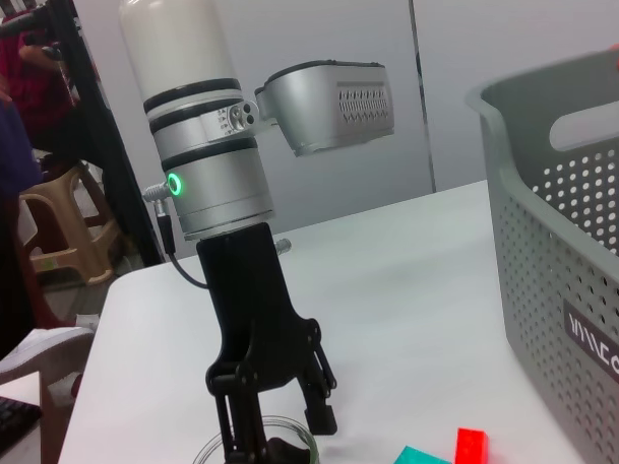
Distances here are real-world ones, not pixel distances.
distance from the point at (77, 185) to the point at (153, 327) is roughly 77.8 inches
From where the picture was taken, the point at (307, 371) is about 14.7 inches away.
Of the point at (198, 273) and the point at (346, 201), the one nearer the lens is the point at (198, 273).
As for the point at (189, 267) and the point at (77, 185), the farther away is the point at (77, 185).
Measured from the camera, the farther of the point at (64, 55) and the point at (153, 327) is the point at (64, 55).
